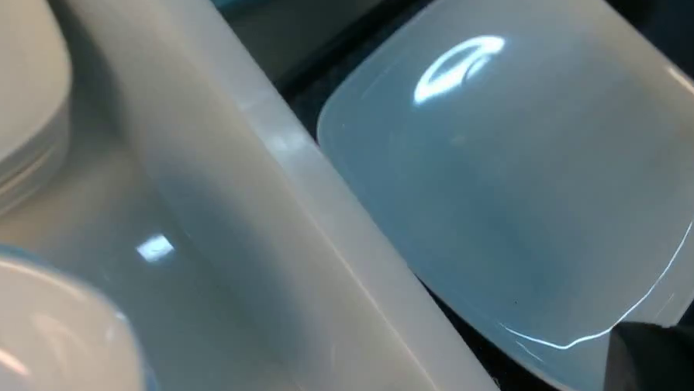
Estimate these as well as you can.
direct distance the spot at (506,373)–the spot at (539,277) (inches)	2.5
the spot at (502,362) distance to camera (inches)	15.0
sensor-to-spot at (539,277) distance (inches)	16.0
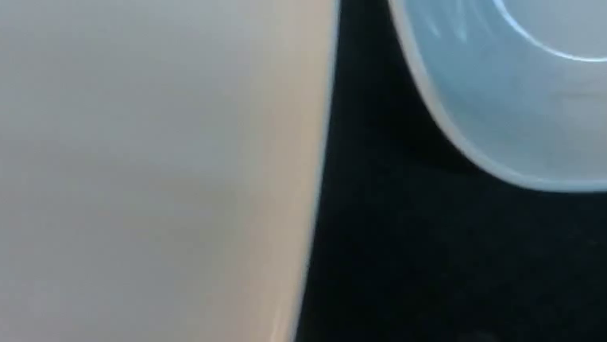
direct distance the spot at (462,189)–the spot at (604,116) (inches)	1.9
the spot at (604,116) distance to camera (inches)	8.3
sensor-to-spot at (469,249) distance (inches)	8.7
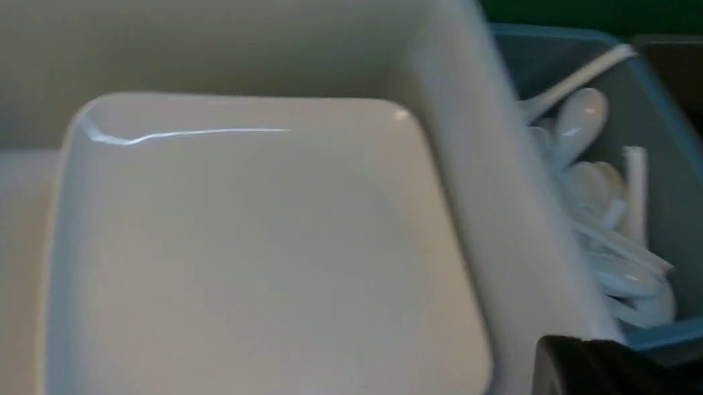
direct distance the spot at (202,219)–the spot at (425,140) (inches)	6.3
the spot at (425,140) distance to camera (inches)	16.6
sensor-to-spot at (91,7) distance (inches)	14.8
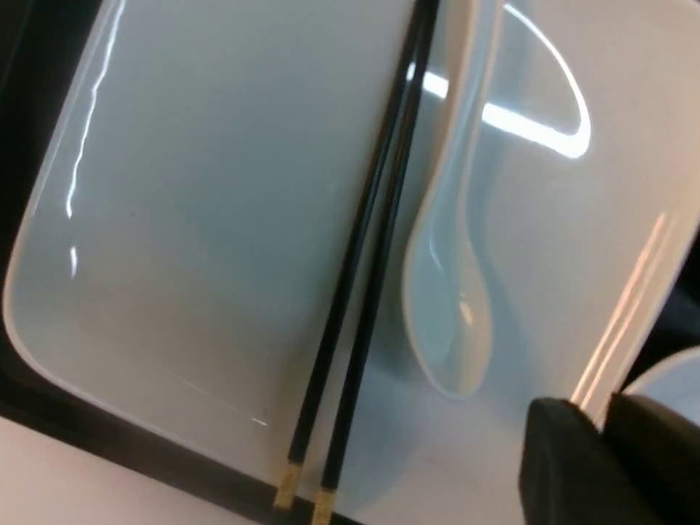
direct distance the spot at (364,25)–the spot at (523,372) (inches)	6.3
the spot at (257,308) distance to camera (inches)	11.1
sensor-to-spot at (431,121) distance (inches)	10.8
